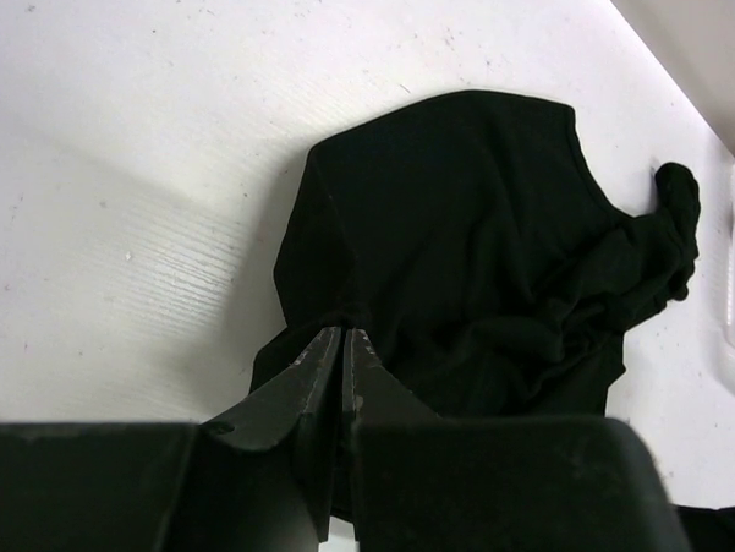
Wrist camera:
lens-to-point (109, 108) distance: 0.213 meters
estimated depth of point (268, 227): 0.252 meters
point (40, 60) depth (from camera): 0.200 meters
more distant of point (149, 346) / point (514, 223): point (514, 223)
